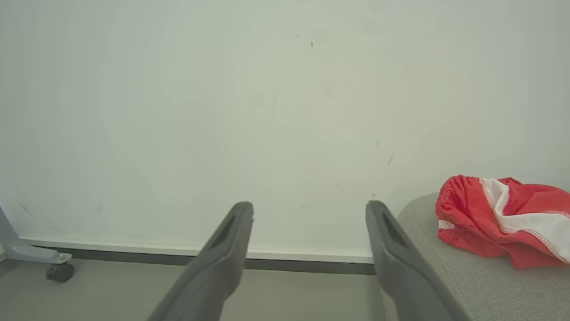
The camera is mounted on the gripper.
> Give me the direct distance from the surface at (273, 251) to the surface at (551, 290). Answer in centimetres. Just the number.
63
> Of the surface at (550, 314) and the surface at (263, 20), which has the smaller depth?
surface at (550, 314)
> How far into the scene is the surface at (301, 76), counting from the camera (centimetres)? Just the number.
63
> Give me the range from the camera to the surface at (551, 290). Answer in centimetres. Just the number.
25
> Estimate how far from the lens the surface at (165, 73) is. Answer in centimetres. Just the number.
69
